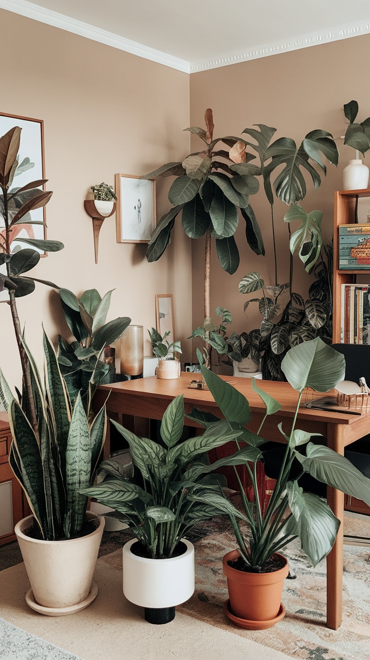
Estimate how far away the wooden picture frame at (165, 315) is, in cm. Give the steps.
Endpoints: (168, 294), (169, 343)
Physical size ≈ 36.5 cm
Apparent size = √((169 - 168)² + (343 - 294)²) = 49 px
Focal length ≈ 600 px
Distance = focal length × physical size / apparent size = 600 × 36.5 / 49 = 446.9 cm
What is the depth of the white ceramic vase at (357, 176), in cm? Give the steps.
Endpoints: (356, 158), (356, 189)
Physical size ≈ 18.5 cm
Apparent size = 189 - 158 = 31 px
Distance = focal length × physical size / apparent size = 600 × 18.5 / 31 = 358.1 cm
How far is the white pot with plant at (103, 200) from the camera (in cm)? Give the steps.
Endpoints: (98, 184), (109, 216)
Physical size ≈ 21.4 cm
Apparent size = √((109 - 98)² + (216 - 184)²) = 34 px
Distance = focal length × physical size / apparent size = 600 × 21.4 / 34 = 377.6 cm
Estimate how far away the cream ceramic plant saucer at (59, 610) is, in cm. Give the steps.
Endpoints: (25, 601), (97, 593)
Physical size ≈ 29.6 cm
Apparent size = √((97 - 25)² + (601 - 593)²) = 72 px
Distance = focal length × physical size / apparent size = 600 × 29.6 / 72 = 246.7 cm
